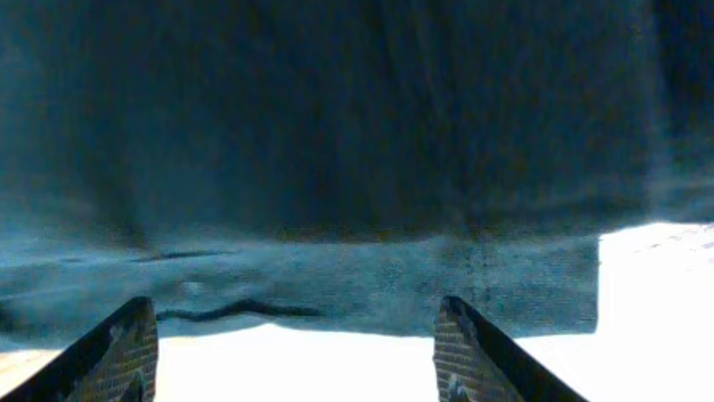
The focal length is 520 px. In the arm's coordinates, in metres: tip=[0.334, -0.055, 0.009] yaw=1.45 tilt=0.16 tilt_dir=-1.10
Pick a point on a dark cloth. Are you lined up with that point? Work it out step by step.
Dark cloth: pixel (290, 94)
Spot straight below the gripper: (314, 220)
Error right in the picture ≈ -0.006 m
Error up in the picture ≈ 0.032 m
Picture right, in the arm's axes = (cos(yaw), sin(yaw)) = (cos(1.45), sin(1.45)) = (0.121, 0.993)
Picture up, in the arm's axes = (-sin(yaw), cos(yaw)) = (-0.993, 0.121)
Move = error right × picture right + error up × picture up = -0.006 × (0.121, 0.993) + 0.032 × (-0.993, 0.121) = (-0.033, -0.002) m
Goal = tip + move = (0.334, -0.055) + (-0.033, -0.002) = (0.301, -0.057) m
Distance to move = √((-0.033)² + (-0.002)²) = 0.033 m
Lined up (within 0.02 m)? 0.033 ≥ 0.02, so no
